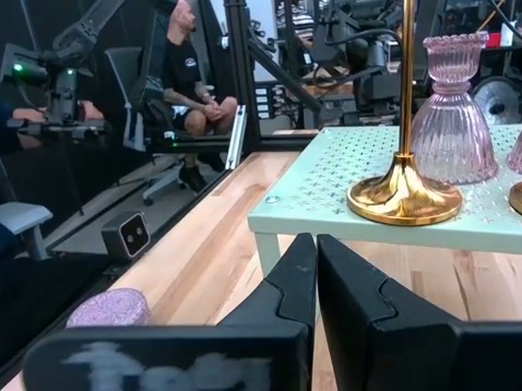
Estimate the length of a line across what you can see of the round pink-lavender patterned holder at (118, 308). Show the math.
Physical size: about 6.0 cm
Edge pixels: (76, 308), (147, 306)
Apparent size = sqrt((147 - 76)^2 + (308 - 306)^2) = 71 px
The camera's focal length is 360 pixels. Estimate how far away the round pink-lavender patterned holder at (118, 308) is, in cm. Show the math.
Depth = focal length * physical size / apparent size = 360 * 6.0 / 71 = 30.4 cm
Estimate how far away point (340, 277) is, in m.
0.08
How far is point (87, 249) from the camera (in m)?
2.16
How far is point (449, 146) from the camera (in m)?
0.23
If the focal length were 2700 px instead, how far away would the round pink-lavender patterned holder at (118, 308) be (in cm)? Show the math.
Depth = focal length * physical size / apparent size = 2700 * 6.0 / 71 = 228.2 cm
